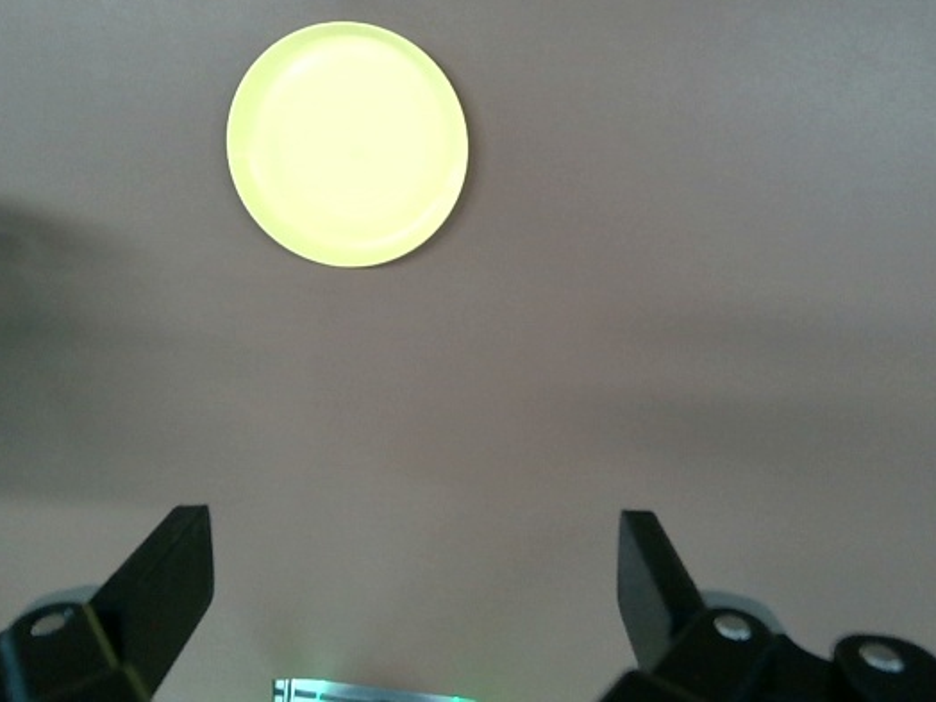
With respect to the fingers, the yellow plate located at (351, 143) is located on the left.
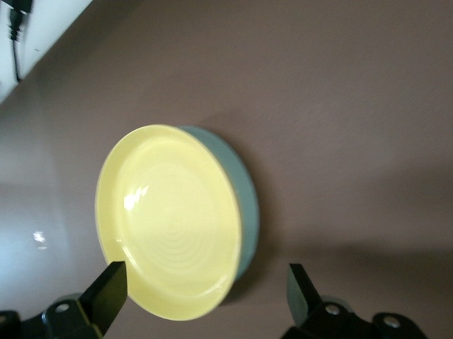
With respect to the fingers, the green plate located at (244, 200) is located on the right.
